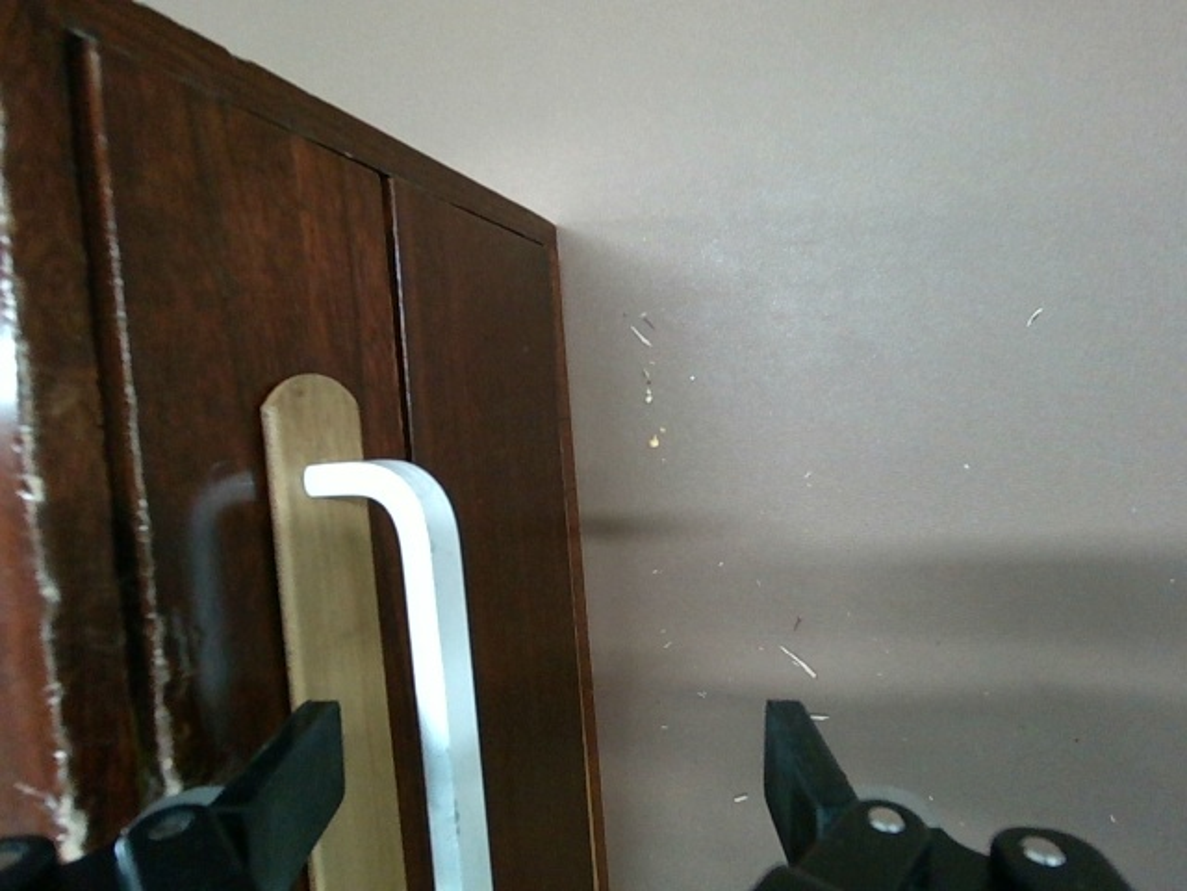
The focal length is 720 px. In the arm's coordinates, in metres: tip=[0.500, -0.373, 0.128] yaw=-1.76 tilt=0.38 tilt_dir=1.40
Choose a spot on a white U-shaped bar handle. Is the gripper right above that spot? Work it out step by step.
White U-shaped bar handle: pixel (414, 500)
Going straight down, the gripper lands at: (701, 574)
Gap right in the picture ≈ -0.022 m
Gap up in the picture ≈ 0.055 m
Picture right, in the arm's axes = (cos(yaw), sin(yaw)) = (cos(-1.76), sin(-1.76)) = (-0.188, -0.982)
Picture up, in the arm's axes = (-sin(yaw), cos(yaw)) = (0.982, -0.188)
Move = gap right * picture right + gap up * picture up = -0.022 * (-0.188, -0.982) + 0.055 * (0.982, -0.188) = (0.058, 0.011) m
Target = tip + move = (0.500, -0.373) + (0.058, 0.011) = (0.558, -0.362) m
Distance to move = sqrt(0.058^2 + 0.011^2) = 0.059 m
Lined up (within 0.02 m)? 0.059 >= 0.02, so no
